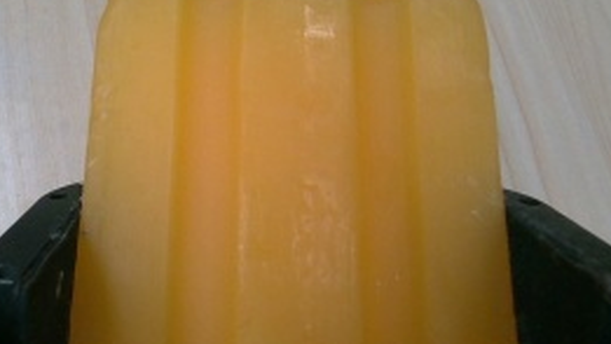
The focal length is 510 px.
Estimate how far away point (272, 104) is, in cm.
8.2
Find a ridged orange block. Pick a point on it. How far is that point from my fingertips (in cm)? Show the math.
Where the fingertips would meet: at (273, 202), depth ~ 11.2 cm
Ridged orange block: at (293, 307), depth ~ 7.6 cm
Ahead = object depth - fingertip depth = 7.6 - 11.2 = -3.6 cm
Right of the fingertips ~ 0.0 cm
Down from the fingertips ~ 1.4 cm
Distance = sqrt(ahead**2 + right**2 + down**2) = sqrt((-3.6)**2 + 0.0**2 + 1.4**2) = 3.9 cm
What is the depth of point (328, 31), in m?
0.085
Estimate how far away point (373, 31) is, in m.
0.087
